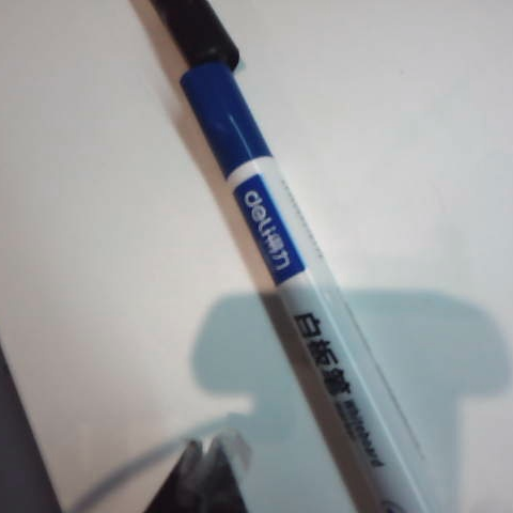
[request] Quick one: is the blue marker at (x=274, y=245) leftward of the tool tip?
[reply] No.
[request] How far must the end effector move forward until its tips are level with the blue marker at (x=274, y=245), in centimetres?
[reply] 4.6 cm.
